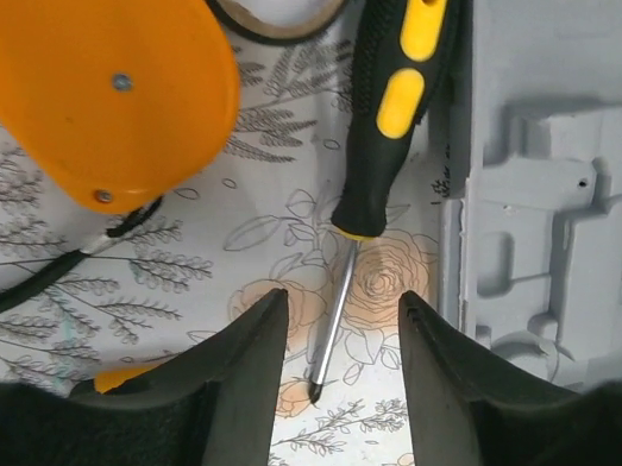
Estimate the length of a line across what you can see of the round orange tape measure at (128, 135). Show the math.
Real span: about 5.1 cm
Opposite edges: (12, 135), (228, 135)
Apparent span = 228 - 12 = 216 px
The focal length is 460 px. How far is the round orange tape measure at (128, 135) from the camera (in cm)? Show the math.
Distance from the camera = focal length * real span / apparent span = 460 * 5.1 / 216 = 10.9 cm
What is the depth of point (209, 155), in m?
0.12
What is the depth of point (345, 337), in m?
0.17
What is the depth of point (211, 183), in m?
0.14
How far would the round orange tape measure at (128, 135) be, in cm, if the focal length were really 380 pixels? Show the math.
Distance from the camera = focal length * real span / apparent span = 380 * 5.1 / 216 = 9.0 cm
